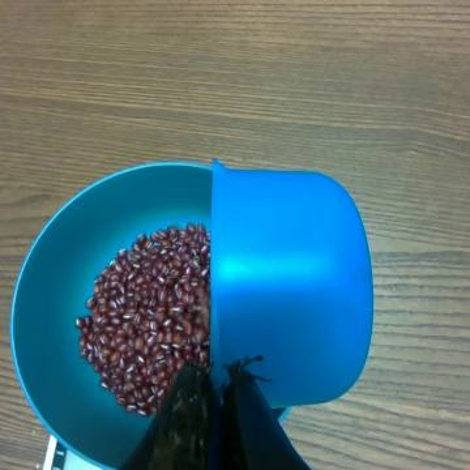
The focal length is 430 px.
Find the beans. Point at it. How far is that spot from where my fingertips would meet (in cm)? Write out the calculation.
Where the fingertips would meet: pixel (225, 388), depth ≈ 9.5 cm
Beans: pixel (145, 327), depth ≈ 26.7 cm
Ahead = object depth - fingertip depth = 26.7 - 9.5 = 17.2 cm
Right of the fingertips ≈ -5.1 cm
Down from the fingertips ≈ 2.4 cm
Total distance = √(ahead² + right² + down²) = √(17.2² + (-5.1)² + 2.4²) = 18.1 cm
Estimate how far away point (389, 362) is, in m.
0.307
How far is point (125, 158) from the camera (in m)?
0.364
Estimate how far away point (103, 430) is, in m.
0.234
